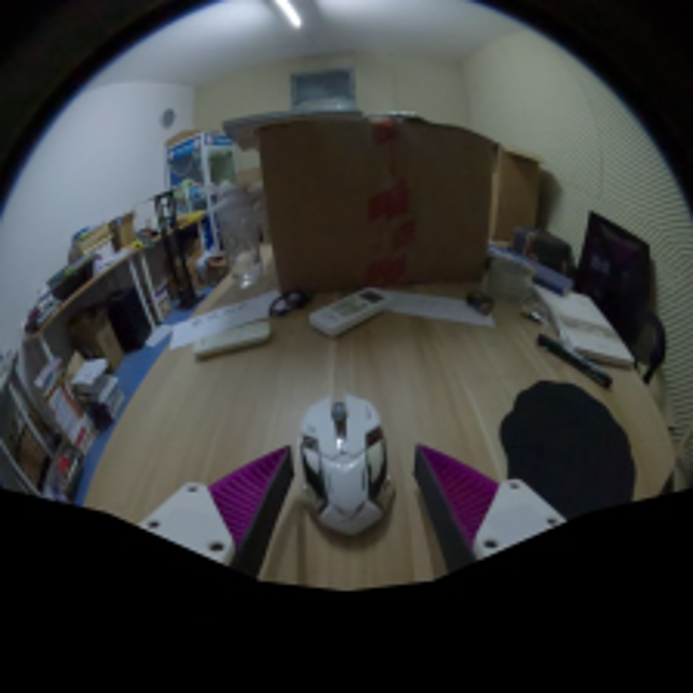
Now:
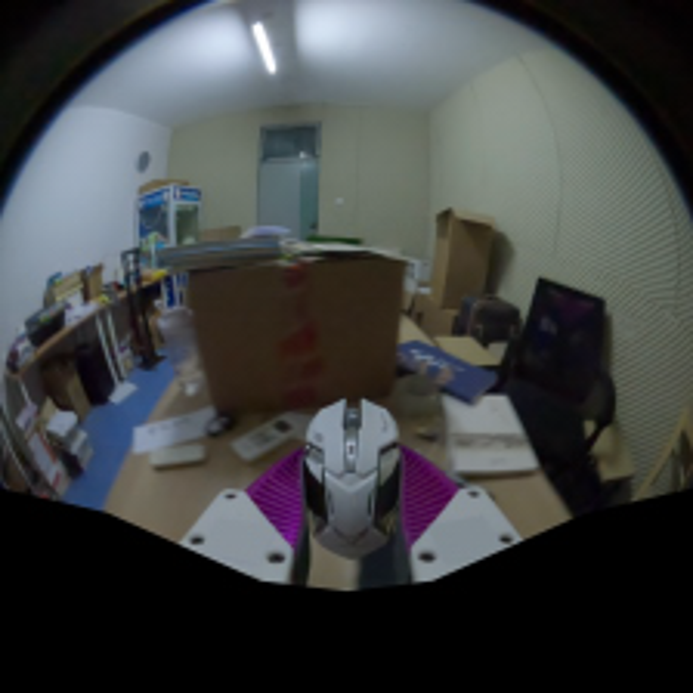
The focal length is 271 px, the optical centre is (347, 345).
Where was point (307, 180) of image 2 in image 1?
hidden
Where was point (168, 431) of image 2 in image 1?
[218, 319]
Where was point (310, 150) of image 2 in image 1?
[345, 92]
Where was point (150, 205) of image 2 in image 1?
[180, 155]
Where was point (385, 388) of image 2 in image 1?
[476, 273]
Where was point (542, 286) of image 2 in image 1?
[595, 221]
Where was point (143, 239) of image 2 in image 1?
[176, 187]
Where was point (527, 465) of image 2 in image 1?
[626, 357]
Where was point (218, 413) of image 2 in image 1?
[284, 293]
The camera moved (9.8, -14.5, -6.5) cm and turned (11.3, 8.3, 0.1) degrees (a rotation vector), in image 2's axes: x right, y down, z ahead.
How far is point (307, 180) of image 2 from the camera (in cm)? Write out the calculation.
In image 1: hidden, so can't triangulate
Depth by eye ≈ 311.2 cm
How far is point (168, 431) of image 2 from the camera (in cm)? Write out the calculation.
In image 1: (218, 319)
Lens distortion: too large to triangulate
Depth by eye ≈ 46.0 cm
